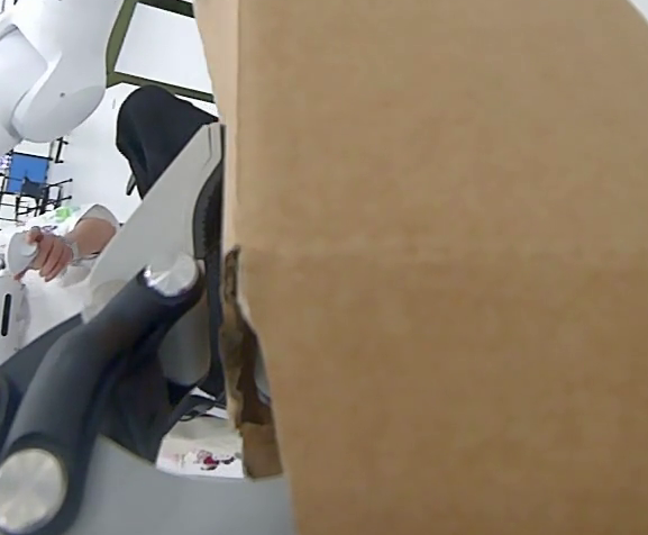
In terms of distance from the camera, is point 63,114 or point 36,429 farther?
point 63,114

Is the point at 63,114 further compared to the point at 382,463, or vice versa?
the point at 63,114

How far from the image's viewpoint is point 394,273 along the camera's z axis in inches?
2.57

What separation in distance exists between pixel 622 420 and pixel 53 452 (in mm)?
65

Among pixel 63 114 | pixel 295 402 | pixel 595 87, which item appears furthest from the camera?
pixel 63 114

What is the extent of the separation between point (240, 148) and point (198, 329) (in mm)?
29

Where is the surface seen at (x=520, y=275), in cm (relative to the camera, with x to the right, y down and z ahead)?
(2.3, 0.1, 6.8)

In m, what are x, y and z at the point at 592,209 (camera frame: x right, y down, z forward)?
(0.034, -0.007, 0.072)

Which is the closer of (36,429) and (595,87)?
(36,429)

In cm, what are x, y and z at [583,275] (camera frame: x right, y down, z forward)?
(3.0, 0.1, 6.8)

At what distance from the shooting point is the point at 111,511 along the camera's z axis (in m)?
0.063

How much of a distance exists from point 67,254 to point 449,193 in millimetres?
1064

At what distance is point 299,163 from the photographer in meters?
0.070

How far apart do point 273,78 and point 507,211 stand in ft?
0.128

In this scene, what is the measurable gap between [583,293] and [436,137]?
2.7 cm

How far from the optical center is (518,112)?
0.268ft

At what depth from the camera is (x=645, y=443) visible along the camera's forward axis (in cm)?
7.0

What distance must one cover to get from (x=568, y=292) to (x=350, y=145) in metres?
0.032

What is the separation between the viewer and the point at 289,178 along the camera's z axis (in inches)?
2.69

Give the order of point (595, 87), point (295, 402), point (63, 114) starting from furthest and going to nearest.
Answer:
1. point (63, 114)
2. point (595, 87)
3. point (295, 402)

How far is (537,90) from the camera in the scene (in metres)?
0.085

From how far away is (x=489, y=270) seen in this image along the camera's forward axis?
6.7cm

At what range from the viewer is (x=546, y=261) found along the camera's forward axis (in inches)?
2.68
